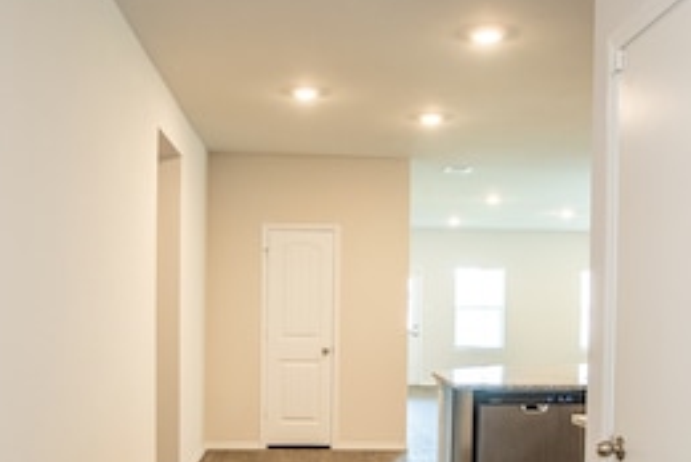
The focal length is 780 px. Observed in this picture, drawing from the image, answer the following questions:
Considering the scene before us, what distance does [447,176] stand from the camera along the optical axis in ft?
25.9

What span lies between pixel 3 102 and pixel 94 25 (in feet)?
3.53

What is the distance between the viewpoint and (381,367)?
22.7 ft

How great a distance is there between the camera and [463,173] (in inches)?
305

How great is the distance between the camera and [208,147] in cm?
677

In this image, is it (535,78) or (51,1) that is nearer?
(51,1)

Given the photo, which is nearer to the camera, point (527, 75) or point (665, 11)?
point (665, 11)

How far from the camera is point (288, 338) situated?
6892mm

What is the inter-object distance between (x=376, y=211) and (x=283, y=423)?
6.83 feet

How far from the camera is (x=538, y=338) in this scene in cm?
1219

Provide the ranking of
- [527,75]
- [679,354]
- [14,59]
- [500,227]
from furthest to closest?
[500,227] → [527,75] → [14,59] → [679,354]

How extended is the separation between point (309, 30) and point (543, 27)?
3.66 feet

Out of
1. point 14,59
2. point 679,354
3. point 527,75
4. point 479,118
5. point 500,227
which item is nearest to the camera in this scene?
point 679,354

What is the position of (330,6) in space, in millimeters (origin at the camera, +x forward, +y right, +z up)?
(3609, -62, 967)

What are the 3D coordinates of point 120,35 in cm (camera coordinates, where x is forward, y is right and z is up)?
(368, -101, 86)

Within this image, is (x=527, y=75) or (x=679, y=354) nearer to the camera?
(x=679, y=354)

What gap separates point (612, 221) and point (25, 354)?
176 centimetres

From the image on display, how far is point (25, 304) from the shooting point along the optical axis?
91.4 inches

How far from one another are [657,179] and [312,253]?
5174 mm

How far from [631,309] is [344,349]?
503 cm

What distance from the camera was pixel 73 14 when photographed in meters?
2.92

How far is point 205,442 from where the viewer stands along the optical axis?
6692 millimetres

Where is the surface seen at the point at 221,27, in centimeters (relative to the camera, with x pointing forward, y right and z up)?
(391, -59, 95)
